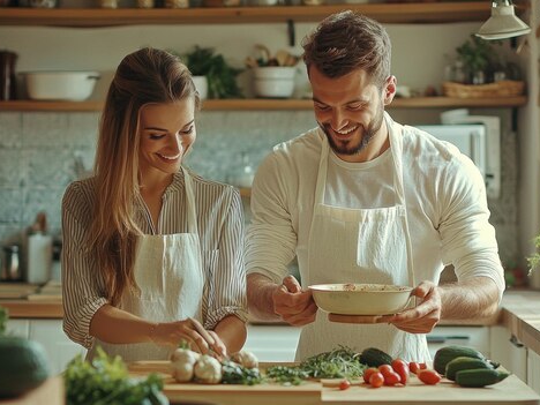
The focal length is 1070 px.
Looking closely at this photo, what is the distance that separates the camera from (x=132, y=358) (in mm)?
2812

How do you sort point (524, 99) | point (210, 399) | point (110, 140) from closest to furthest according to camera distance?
point (210, 399) < point (110, 140) < point (524, 99)

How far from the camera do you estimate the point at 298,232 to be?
10.1ft

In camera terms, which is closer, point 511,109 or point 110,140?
point 110,140

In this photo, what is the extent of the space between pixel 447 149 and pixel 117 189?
94 cm

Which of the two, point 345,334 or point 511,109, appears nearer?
point 345,334

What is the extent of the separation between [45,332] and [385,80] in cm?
252

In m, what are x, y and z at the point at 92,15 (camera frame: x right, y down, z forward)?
(-0.90, -0.95, 5.44)

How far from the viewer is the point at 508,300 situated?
475cm

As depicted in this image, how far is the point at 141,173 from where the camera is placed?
289cm

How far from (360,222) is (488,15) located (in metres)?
2.80

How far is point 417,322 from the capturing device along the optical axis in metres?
2.57

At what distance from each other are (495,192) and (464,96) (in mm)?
501

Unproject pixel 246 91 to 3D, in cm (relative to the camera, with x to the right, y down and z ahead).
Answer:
(-13, -59, 568)

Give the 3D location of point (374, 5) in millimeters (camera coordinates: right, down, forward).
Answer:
(518, -979, 5333)

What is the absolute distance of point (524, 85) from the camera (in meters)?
5.36

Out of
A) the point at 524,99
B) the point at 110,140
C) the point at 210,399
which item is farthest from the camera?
the point at 524,99

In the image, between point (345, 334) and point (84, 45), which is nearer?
point (345, 334)

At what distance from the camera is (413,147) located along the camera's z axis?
120 inches

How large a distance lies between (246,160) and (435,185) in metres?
2.72

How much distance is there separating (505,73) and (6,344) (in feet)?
13.9

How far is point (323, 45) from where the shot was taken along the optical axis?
9.25 feet

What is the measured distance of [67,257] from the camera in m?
2.78
